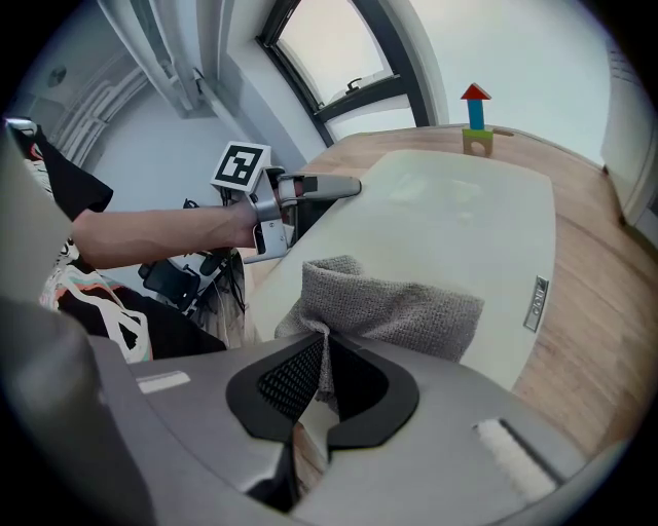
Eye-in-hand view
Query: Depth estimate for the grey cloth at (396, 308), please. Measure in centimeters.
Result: It's about 10.0 centimeters away.
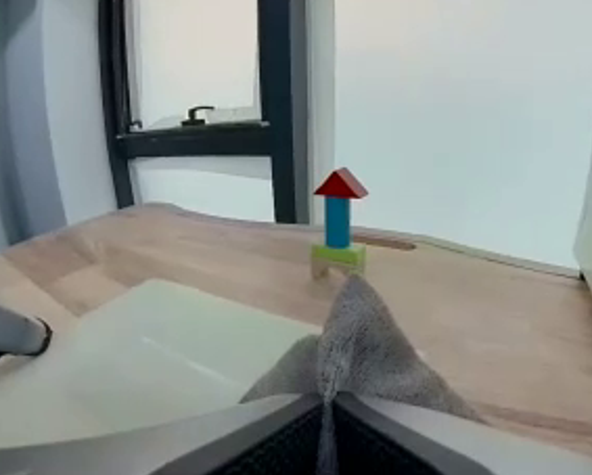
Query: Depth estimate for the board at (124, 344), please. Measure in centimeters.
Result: It's about 19.1 centimeters away.
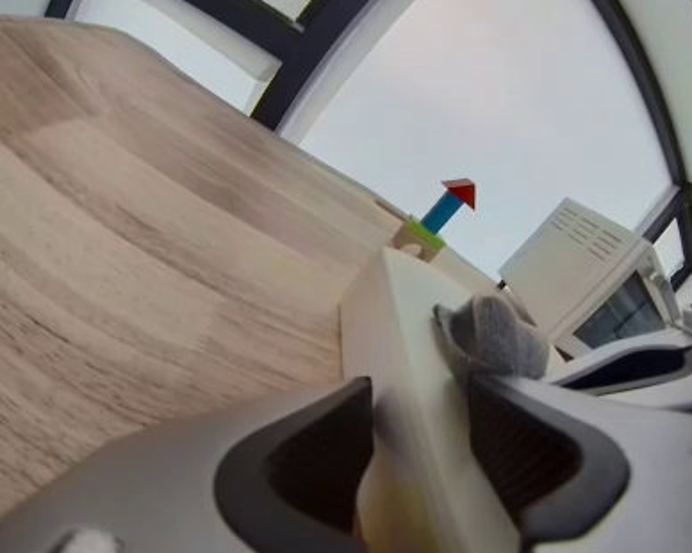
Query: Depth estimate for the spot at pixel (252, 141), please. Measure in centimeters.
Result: It's about 33.8 centimeters away.
